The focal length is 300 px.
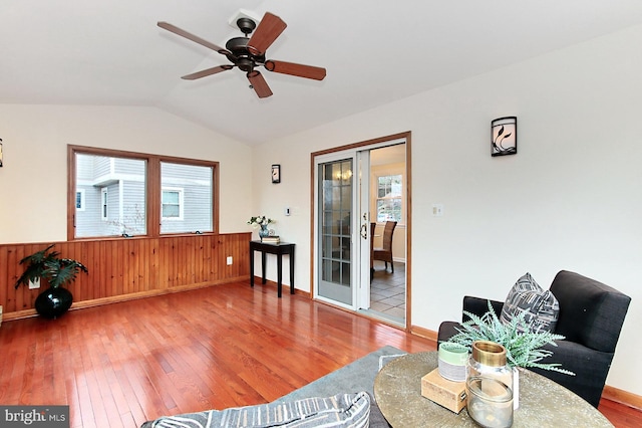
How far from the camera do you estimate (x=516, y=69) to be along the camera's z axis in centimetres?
243

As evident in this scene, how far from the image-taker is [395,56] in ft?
8.42

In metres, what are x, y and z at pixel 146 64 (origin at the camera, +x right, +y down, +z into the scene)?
(-1.72, -1.47, 2.97)

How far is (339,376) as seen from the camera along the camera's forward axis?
7.59 ft

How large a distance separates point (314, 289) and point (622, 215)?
3.32 meters

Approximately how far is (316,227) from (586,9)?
3328 millimetres

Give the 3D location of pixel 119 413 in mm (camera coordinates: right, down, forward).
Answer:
(-1269, 1256, 1902)

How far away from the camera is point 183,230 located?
4859 millimetres

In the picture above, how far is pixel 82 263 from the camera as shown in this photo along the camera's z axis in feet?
12.8

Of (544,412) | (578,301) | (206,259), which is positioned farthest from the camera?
(206,259)

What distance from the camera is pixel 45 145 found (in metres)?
3.67

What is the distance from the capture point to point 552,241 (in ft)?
7.54

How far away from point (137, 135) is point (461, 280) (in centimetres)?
456

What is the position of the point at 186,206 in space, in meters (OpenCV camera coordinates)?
(-2.18, -0.12, 4.88)

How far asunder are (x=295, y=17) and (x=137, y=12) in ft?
3.66

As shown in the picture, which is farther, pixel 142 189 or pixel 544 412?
pixel 142 189

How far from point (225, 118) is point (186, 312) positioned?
2730mm

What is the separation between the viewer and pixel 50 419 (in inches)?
69.3

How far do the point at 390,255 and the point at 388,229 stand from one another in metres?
0.51

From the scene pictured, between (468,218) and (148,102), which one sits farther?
(148,102)

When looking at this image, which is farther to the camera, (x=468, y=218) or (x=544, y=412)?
(x=468, y=218)

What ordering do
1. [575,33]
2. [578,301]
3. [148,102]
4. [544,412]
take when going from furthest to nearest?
[148,102], [575,33], [578,301], [544,412]

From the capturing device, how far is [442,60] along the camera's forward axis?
8.32 ft
